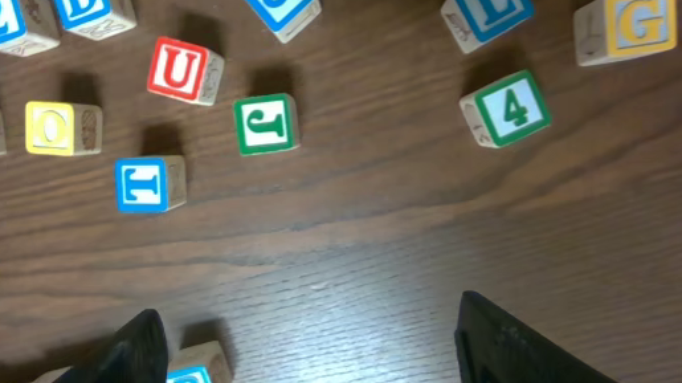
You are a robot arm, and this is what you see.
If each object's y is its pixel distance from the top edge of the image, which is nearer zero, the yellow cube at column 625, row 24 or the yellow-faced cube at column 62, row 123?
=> The yellow cube.
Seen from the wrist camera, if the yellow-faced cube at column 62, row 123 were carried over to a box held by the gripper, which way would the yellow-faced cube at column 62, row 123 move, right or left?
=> Right.
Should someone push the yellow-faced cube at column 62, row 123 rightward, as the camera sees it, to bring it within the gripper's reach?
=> Yes.
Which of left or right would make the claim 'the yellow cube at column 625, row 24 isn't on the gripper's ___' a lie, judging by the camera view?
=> Right.
